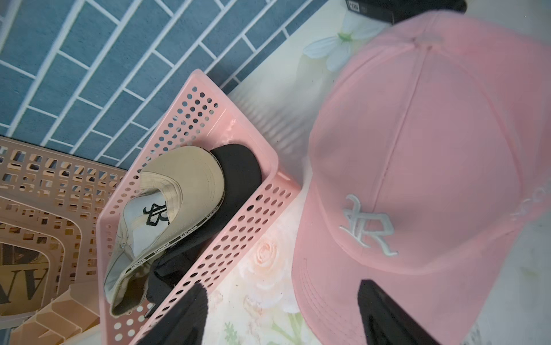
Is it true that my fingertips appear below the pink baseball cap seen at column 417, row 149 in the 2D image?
yes
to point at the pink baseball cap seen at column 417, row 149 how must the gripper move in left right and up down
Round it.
right by 8 cm and up by 5 cm
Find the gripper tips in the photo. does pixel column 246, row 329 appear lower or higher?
lower
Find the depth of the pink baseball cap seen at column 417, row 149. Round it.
11 cm
